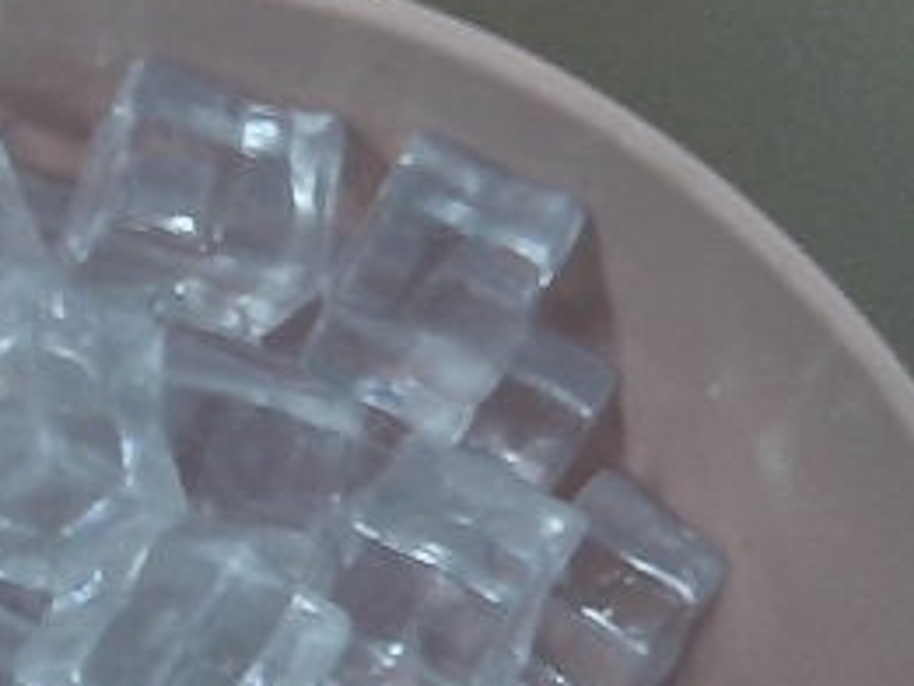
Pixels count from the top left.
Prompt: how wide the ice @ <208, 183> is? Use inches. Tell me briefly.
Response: 1 in, roughly.

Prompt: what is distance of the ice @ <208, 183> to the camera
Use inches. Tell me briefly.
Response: Close to 7 in.

